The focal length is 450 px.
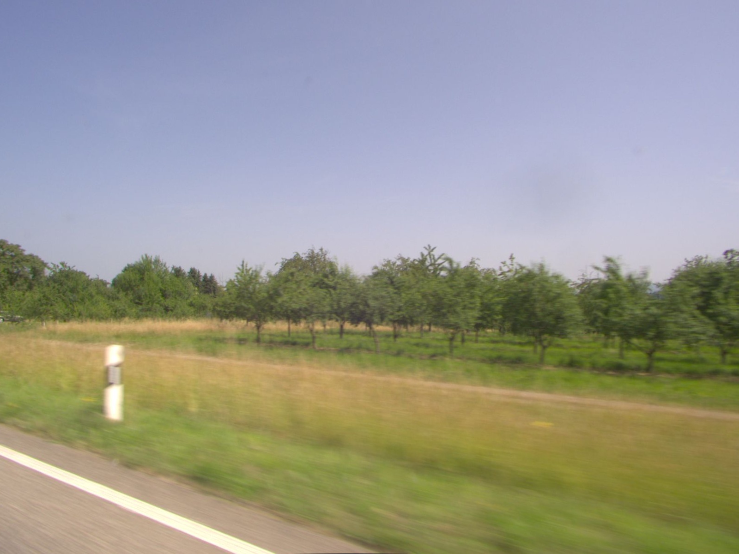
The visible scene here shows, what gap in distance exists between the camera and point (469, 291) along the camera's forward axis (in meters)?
22.9

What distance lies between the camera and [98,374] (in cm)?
858

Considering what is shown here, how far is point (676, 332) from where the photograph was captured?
17695 mm

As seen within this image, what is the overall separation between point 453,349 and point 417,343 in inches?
195

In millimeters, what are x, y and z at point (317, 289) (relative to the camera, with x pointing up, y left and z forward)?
(-697, 2931, 25387)

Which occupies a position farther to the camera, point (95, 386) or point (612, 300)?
point (612, 300)

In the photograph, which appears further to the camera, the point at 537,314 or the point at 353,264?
the point at 353,264

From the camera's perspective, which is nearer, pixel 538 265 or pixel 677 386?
pixel 677 386

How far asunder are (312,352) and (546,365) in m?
11.4

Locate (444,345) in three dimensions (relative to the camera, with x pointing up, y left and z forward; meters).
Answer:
(-4.26, -4.76, 29.36)

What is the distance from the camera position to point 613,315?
21112mm

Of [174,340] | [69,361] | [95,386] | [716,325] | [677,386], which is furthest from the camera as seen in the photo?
[174,340]

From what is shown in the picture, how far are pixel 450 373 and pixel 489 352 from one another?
616 centimetres

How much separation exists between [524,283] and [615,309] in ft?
20.1

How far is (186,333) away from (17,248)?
12.3 metres

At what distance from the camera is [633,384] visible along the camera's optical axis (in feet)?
56.3

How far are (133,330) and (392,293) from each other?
60.5ft

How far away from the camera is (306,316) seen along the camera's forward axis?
2471cm

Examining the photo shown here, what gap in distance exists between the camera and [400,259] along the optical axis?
6952 cm

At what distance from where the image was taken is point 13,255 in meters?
24.3

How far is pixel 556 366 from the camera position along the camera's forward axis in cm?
2179

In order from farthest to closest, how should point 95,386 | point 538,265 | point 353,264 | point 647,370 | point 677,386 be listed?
point 353,264, point 538,265, point 647,370, point 677,386, point 95,386

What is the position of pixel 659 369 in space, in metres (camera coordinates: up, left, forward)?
(-3.87, -12.55, 20.22)
